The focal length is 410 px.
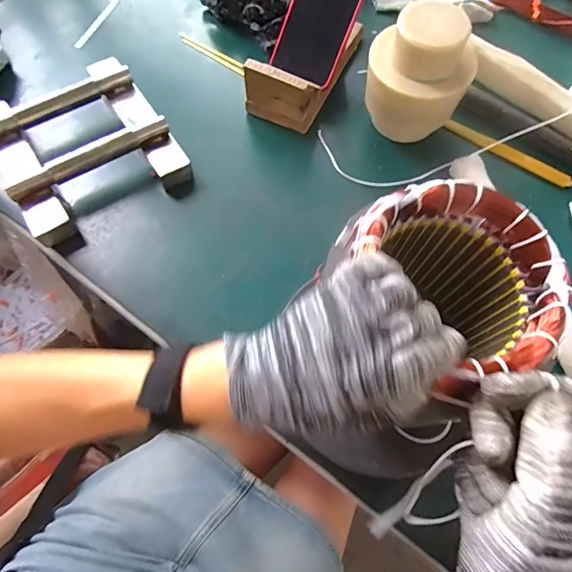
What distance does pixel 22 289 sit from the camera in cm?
92.4

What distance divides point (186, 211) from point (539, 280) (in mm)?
351

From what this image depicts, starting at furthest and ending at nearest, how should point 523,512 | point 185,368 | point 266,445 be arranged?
point 266,445 → point 185,368 → point 523,512

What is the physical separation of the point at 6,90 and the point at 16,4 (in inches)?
7.36

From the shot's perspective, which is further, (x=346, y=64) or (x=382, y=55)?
(x=346, y=64)

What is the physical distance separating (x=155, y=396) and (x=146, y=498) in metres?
0.31

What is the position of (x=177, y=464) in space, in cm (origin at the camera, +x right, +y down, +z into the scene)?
(-13.8, 22.5, 52.1)

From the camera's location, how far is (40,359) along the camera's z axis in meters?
0.28

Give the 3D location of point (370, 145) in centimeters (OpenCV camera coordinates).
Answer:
(10.4, -17.4, 50.8)

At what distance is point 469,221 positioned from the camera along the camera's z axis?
0.29 meters

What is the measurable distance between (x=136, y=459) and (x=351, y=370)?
1.463 ft

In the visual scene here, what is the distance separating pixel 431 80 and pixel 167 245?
0.33 m

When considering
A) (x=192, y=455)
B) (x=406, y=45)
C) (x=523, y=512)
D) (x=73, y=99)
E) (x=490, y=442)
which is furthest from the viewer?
(x=192, y=455)

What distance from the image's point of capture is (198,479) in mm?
514

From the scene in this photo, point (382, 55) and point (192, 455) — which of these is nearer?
point (382, 55)

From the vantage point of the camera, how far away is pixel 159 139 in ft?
1.51

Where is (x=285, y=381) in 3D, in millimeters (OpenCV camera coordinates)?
(-1, 54, 232)

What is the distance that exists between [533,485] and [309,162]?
402mm

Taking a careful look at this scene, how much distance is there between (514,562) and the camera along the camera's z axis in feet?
0.58

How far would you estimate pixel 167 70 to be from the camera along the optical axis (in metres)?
0.55

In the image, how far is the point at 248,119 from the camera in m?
0.52

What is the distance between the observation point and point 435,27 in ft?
1.31

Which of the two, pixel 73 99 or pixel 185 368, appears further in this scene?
pixel 73 99
